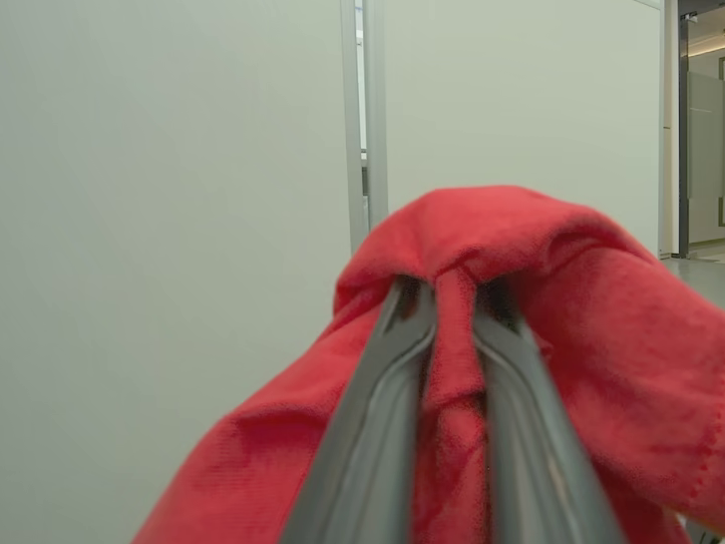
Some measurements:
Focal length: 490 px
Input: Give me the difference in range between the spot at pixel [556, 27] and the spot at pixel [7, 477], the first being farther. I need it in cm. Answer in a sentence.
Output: The depth gap between the spot at pixel [7, 477] and the farther spot at pixel [556, 27] is 37.3 cm.
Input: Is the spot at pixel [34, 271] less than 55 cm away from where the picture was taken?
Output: No.
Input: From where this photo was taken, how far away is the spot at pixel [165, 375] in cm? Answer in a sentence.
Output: From the viewpoint of this photo, the spot at pixel [165, 375] is 81.0 cm away.
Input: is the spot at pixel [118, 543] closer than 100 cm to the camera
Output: Yes.
